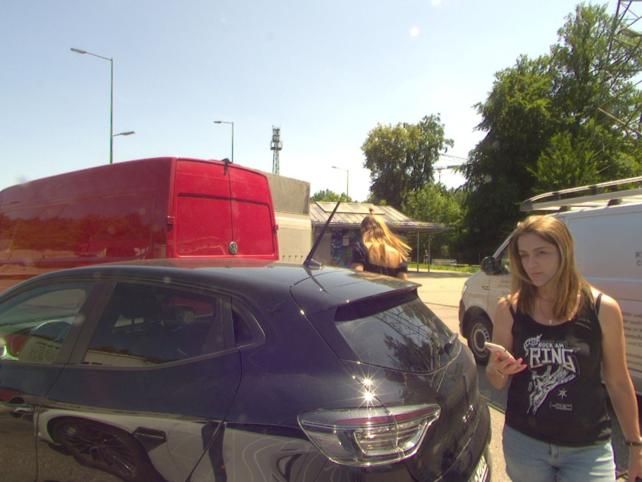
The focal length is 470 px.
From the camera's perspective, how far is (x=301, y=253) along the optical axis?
9.29m

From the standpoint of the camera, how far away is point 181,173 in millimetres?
5038

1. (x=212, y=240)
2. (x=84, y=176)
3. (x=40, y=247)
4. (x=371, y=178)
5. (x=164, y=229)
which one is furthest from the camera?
(x=371, y=178)

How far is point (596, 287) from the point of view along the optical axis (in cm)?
166

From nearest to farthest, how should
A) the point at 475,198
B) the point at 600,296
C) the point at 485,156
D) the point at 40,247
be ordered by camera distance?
the point at 600,296 → the point at 40,247 → the point at 485,156 → the point at 475,198

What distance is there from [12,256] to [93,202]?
219cm

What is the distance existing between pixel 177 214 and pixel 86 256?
155 cm

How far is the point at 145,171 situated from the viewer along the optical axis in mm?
5175

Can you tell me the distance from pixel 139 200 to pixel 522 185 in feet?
193

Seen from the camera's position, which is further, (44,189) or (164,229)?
(44,189)

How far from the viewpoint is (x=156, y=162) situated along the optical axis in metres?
5.11

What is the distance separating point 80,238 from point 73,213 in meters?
0.38

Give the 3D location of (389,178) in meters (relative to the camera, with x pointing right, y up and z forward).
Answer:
(9.36, 8.26, 65.12)

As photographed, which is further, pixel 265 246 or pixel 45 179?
pixel 45 179

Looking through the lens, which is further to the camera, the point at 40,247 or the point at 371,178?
the point at 371,178

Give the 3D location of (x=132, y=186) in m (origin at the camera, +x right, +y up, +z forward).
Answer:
(-2.12, 0.59, 5.25)

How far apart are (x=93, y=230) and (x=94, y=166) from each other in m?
0.81

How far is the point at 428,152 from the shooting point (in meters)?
64.0

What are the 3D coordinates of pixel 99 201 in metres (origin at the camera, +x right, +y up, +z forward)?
(-2.68, 0.46, 5.63)

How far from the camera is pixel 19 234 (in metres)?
6.74

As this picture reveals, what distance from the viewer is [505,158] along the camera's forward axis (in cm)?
4978

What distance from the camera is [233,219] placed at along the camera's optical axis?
557 cm

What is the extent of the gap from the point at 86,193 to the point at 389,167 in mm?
59476
